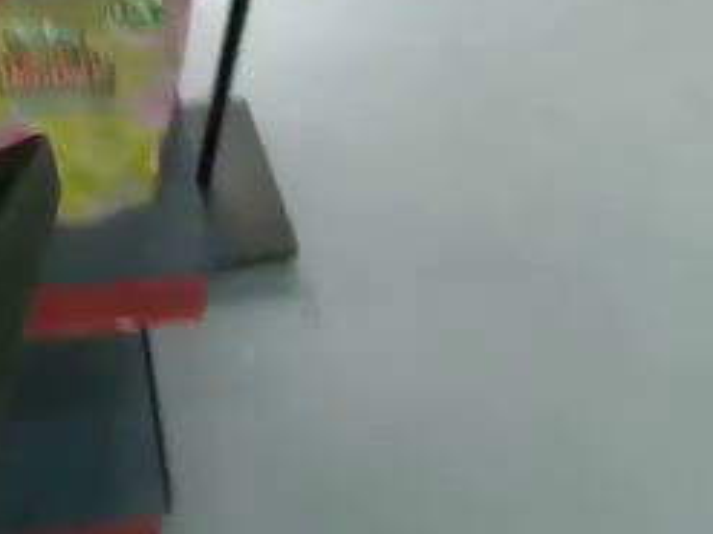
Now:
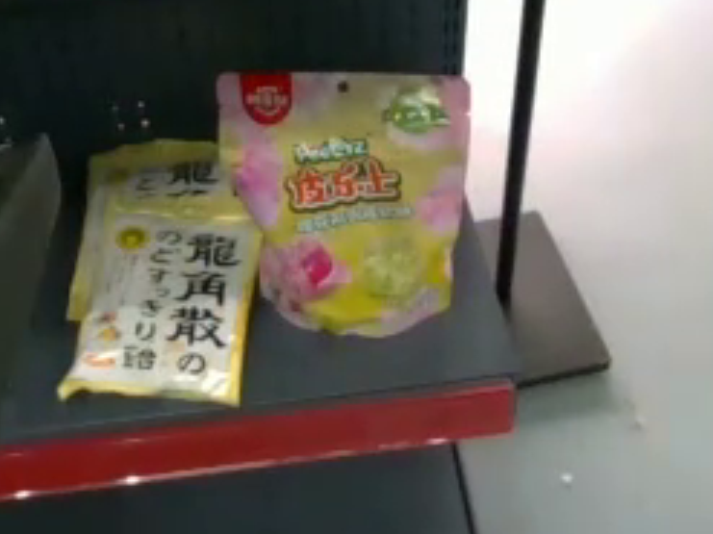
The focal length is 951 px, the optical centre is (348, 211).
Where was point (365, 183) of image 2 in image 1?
[78, 72]
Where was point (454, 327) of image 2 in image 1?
[156, 219]
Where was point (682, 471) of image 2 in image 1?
[351, 351]
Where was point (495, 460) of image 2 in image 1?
[180, 335]
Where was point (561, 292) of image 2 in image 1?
[258, 179]
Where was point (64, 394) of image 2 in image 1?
out of view
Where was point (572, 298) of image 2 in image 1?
[270, 187]
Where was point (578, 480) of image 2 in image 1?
[260, 359]
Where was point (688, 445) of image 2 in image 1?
[359, 328]
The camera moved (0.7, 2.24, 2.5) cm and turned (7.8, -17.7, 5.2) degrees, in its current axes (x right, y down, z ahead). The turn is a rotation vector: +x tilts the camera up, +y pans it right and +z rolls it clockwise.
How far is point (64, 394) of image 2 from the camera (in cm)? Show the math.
Same point in image 1: out of view, so can't triangulate
Depth: about 68.5 cm
